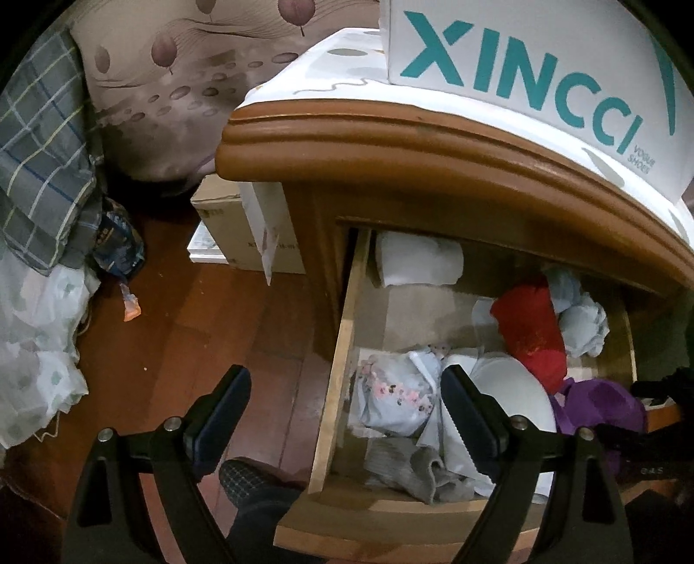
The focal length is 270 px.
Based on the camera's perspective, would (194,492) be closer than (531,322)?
Yes

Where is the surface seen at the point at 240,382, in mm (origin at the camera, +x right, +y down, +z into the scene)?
(-41, 34, 93)

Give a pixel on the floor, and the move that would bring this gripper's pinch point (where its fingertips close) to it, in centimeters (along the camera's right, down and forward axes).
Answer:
(195, 329), offset (-36.0, 4.8, 43.7)

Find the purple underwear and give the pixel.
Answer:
[603, 403]

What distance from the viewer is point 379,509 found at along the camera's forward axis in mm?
138

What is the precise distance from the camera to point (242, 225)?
48.4 centimetres

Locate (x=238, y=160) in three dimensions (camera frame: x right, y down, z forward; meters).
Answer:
(-0.046, -0.058, 0.099)

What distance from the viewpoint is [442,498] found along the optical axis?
0.138 m

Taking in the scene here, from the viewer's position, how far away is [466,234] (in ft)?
0.502

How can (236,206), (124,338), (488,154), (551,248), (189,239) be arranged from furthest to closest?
(189,239) → (124,338) → (236,206) → (551,248) → (488,154)

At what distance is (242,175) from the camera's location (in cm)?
10.3

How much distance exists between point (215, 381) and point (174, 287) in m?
0.302

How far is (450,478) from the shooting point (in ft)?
0.471

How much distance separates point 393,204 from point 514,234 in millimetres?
78

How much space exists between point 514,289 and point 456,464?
169 millimetres

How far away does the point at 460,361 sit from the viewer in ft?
0.795

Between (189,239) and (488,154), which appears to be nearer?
(488,154)

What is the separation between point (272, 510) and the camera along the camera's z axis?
0.869ft

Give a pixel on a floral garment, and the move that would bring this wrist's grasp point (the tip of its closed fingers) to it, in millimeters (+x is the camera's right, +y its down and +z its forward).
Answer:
[390, 398], offset (37, 51, 77)

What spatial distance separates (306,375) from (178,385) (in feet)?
1.010
